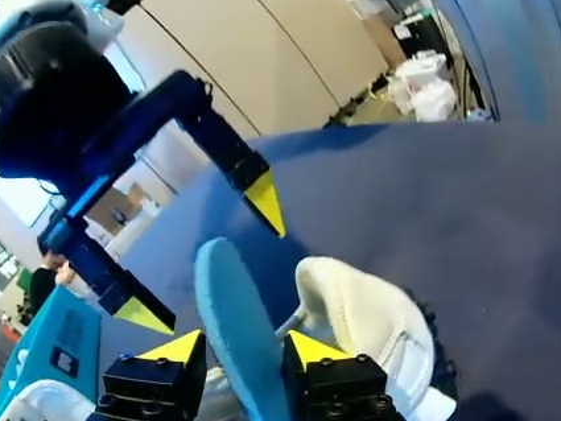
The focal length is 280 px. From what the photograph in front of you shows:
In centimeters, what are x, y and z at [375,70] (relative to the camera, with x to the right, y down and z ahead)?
(101.6, -144.3, 252.1)

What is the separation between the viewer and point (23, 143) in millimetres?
81

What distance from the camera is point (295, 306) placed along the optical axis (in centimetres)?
25.7

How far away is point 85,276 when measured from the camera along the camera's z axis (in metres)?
0.130

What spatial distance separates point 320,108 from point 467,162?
2.329 meters

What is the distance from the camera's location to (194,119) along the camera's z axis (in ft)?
0.464

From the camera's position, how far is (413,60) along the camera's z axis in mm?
1893

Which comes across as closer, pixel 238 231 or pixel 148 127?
pixel 148 127

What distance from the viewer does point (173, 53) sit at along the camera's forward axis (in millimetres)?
1717

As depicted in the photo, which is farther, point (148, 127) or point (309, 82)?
point (309, 82)

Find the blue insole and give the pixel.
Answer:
(230, 300)

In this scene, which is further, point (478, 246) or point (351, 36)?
point (351, 36)

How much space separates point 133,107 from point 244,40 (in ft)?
7.337

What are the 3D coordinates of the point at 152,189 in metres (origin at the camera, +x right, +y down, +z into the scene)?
(-0.945, -0.167, 1.918)

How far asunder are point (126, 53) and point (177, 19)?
0.469m

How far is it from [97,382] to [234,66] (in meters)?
2.155

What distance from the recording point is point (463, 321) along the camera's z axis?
0.488 feet

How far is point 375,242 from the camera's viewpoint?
0.255 meters
